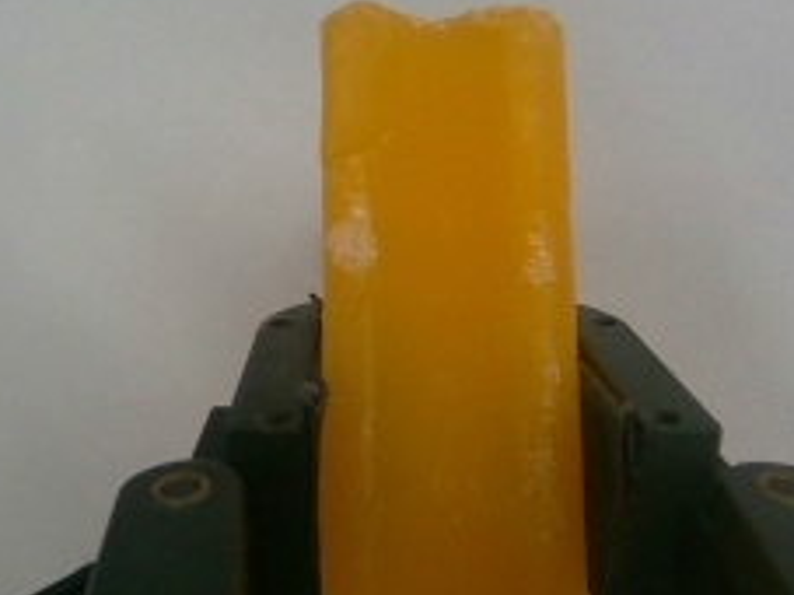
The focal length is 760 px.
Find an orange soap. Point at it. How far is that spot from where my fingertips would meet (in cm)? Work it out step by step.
Where the fingertips would meet: pixel (433, 365), depth ≈ 11.2 cm
Orange soap: pixel (449, 470), depth ≈ 8.3 cm
Ahead = object depth − fingertip depth = 8.3 − 11.2 = -2.9 cm
Right of the fingertips ≈ -0.1 cm
Down from the fingertips ≈ 1.0 cm
Total distance = √(ahead² + right² + down²) = √((-2.9)² + (-0.1)² + 1.0²) = 3.1 cm
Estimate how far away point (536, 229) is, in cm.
8.7
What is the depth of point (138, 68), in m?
0.189
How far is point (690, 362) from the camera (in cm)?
17.0
